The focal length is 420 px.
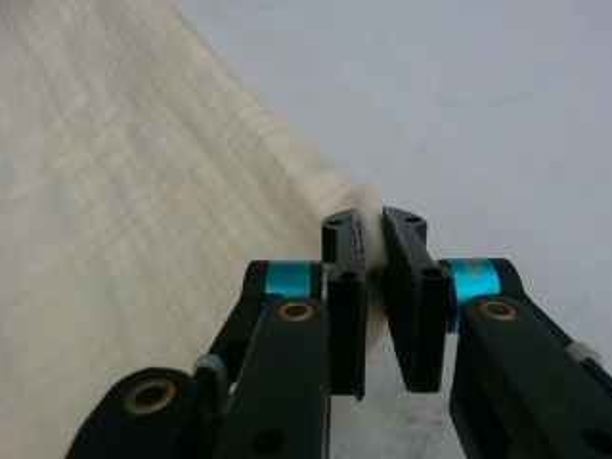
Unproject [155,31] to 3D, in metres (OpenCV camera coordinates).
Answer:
(-0.083, -0.110, 0.235)

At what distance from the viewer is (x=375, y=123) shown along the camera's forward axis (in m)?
0.179

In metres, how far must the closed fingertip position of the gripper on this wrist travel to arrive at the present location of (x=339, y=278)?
0.035

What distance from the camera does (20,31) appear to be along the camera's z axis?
10.41 inches

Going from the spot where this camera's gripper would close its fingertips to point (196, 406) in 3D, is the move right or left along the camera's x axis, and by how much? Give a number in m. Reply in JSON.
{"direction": "left", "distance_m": 0.029}

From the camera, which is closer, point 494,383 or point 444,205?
point 494,383

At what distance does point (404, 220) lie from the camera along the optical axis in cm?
9.8

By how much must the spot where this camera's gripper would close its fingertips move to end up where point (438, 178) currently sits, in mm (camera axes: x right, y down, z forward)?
(38, -26, 48)

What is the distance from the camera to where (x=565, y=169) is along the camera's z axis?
152 mm

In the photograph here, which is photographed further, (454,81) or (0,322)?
(454,81)

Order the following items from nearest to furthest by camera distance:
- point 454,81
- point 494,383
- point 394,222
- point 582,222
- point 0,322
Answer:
point 494,383 → point 394,222 → point 582,222 → point 0,322 → point 454,81

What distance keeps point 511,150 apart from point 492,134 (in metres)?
0.010

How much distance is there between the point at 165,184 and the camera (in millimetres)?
182

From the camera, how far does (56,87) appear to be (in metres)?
0.230

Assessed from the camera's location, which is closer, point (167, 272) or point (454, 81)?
point (167, 272)

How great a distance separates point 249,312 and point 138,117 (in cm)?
16.3

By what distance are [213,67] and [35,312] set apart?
0.440 ft

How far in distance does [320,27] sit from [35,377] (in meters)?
0.200

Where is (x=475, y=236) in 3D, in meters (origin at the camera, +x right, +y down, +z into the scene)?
(0.061, 0.002, 0.145)

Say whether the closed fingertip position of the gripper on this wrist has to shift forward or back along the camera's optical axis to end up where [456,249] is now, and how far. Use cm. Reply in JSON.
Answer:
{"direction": "forward", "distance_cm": 3.3}

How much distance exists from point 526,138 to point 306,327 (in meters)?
0.142

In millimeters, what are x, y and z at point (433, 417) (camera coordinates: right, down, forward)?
(37, 55, 119)

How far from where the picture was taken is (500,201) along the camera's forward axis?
150 millimetres

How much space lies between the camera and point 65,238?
17.7 centimetres

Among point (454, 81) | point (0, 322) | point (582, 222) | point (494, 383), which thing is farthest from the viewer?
point (454, 81)

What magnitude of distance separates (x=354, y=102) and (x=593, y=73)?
0.104 m

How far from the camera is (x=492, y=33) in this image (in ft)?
0.640
